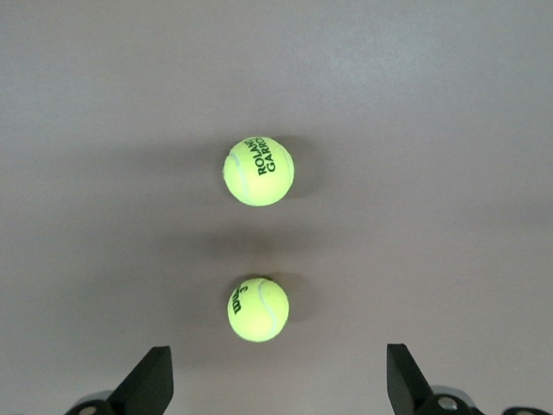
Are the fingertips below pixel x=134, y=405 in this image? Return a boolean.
False.
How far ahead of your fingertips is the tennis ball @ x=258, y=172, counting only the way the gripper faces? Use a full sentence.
Only counting the approach direction, the tennis ball @ x=258, y=172 is forward of the fingertip plane by 0.178 metres.
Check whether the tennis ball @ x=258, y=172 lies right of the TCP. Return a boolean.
False
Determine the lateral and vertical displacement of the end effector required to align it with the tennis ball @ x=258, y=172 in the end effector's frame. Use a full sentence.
To line the gripper up with the tennis ball @ x=258, y=172 in its own frame, it should move 0.028 metres to the left and 0.082 metres up.
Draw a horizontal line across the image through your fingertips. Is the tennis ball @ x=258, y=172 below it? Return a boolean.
False.
